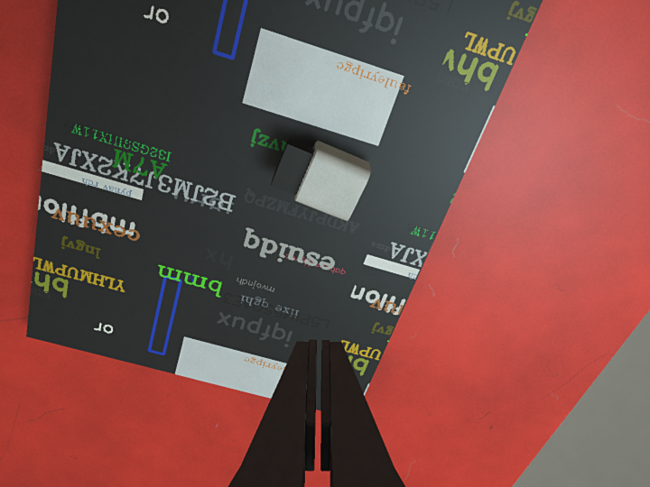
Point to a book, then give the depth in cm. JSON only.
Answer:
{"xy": [203, 153], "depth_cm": 22.2}

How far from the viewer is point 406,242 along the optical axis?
238 millimetres

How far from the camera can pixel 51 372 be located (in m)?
0.285

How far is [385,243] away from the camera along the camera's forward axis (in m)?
0.239

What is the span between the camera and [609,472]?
1.519m

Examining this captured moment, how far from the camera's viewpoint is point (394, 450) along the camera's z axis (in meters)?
0.305

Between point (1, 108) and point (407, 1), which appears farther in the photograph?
point (1, 108)

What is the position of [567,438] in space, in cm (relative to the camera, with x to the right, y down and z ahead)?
(64.0, 51.6, 146.8)

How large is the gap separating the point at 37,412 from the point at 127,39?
0.677 feet

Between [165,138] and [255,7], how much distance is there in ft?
0.200

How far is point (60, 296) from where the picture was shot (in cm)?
25.3

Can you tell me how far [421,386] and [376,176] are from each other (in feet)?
0.395

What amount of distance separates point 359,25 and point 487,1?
0.046 m

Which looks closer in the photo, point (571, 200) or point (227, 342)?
point (571, 200)

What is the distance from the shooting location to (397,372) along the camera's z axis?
28.1 cm

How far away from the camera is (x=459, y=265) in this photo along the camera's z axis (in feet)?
0.832

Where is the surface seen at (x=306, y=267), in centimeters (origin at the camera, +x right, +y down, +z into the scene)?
(-0.8, 1.1, 24.4)

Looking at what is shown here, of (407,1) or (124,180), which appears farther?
(124,180)

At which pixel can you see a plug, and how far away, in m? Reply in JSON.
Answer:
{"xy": [321, 177], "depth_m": 0.208}
